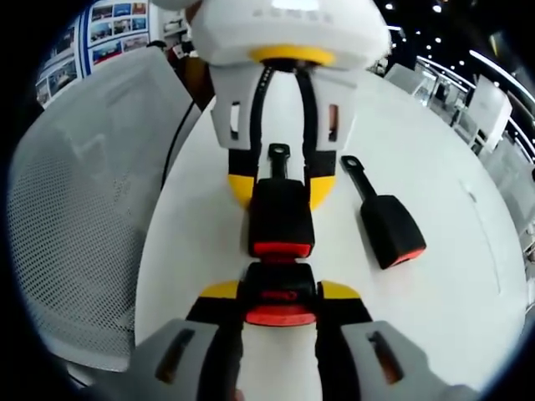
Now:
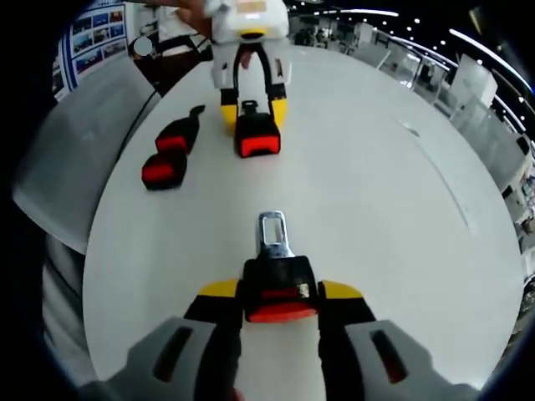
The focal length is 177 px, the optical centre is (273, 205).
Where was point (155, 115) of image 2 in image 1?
[201, 142]
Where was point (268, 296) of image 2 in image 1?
on the gripper
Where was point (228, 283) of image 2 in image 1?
on the gripper
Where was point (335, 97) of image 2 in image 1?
[416, 153]
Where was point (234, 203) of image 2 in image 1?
hidden
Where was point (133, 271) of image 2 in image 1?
out of view
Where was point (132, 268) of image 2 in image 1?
out of view
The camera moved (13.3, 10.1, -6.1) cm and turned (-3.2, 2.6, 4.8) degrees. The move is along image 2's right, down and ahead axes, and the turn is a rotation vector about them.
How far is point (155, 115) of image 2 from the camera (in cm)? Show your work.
In image 1: (201, 142)
Lens distortion: too large to triangulate
Depth ≈ 29.0 cm
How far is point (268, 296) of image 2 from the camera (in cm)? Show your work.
In image 1: it moves with the camera, so can't triangulate
Depth ≈ 10.4 cm
